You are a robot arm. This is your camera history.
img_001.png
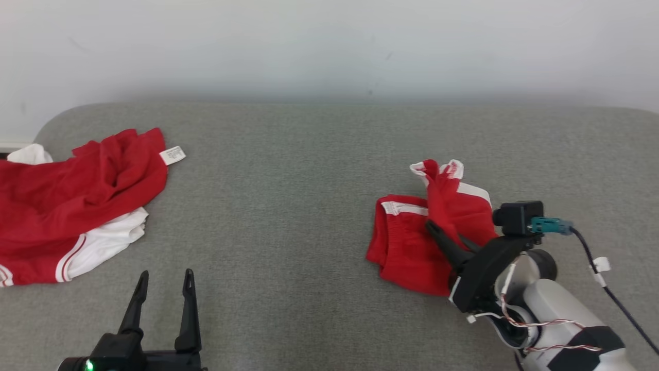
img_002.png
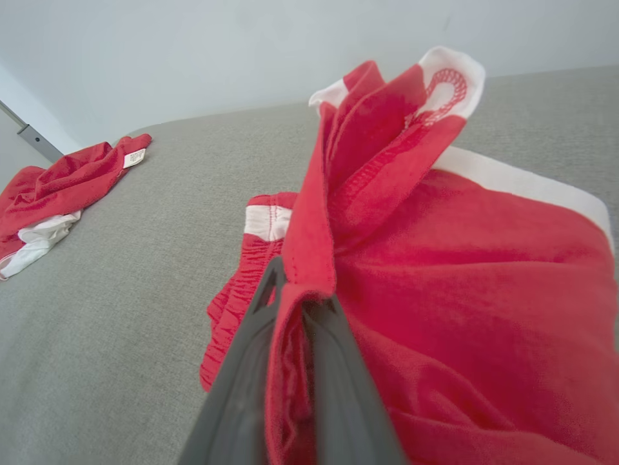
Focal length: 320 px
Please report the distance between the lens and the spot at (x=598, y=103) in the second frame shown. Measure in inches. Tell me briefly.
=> Depth: 8 inches.
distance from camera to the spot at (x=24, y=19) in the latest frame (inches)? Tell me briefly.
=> Looks like 27 inches.
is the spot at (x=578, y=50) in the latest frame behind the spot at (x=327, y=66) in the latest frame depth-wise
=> No
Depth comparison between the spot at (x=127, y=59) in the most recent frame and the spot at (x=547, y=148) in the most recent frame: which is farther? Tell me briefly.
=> The spot at (x=127, y=59) in the most recent frame is more distant.
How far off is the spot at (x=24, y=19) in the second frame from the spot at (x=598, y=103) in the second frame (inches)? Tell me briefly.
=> approx 41 inches
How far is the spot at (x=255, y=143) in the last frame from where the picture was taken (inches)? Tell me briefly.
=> 14 inches from the camera.
